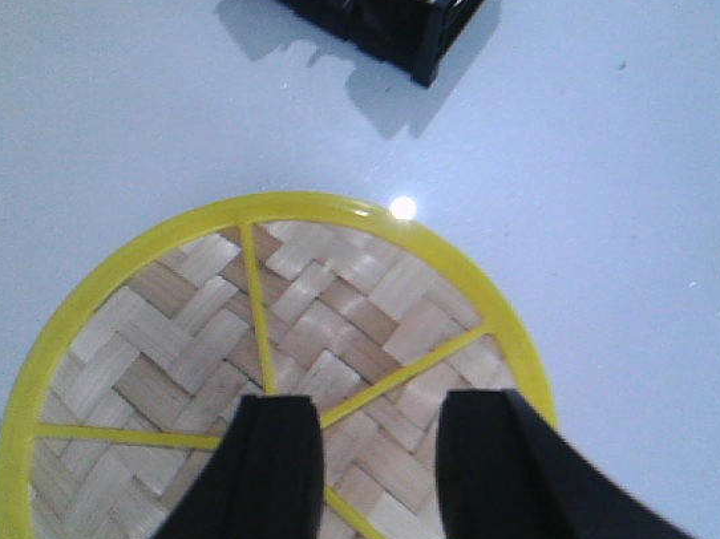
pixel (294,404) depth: 10.9 centimetres
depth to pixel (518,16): 49.8 centimetres
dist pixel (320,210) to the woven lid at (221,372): 7.5 centimetres
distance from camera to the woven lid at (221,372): 24.1 centimetres
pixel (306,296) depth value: 25.2 centimetres
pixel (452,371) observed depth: 24.7 centimetres
